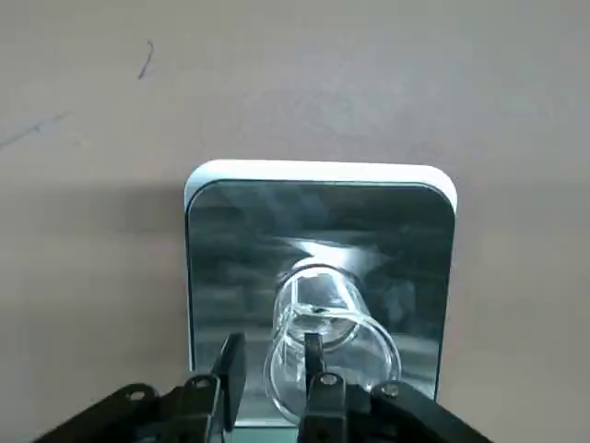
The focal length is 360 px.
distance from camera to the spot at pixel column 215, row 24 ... 0.192 metres.
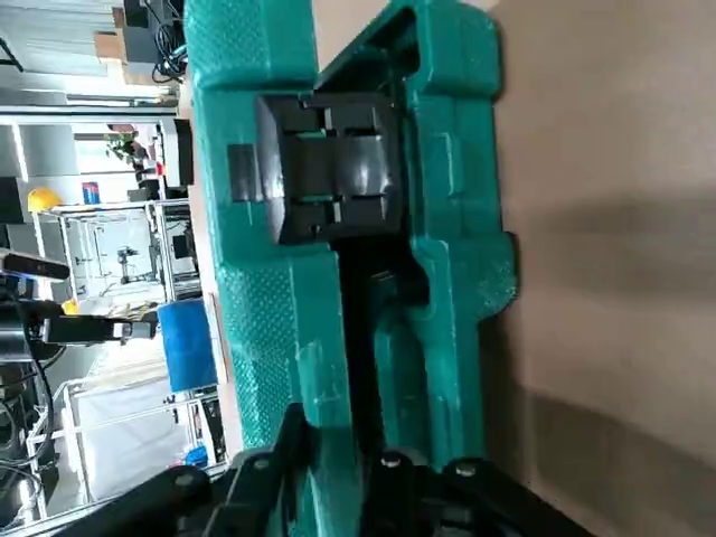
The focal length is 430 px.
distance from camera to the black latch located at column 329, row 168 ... 0.125 metres.
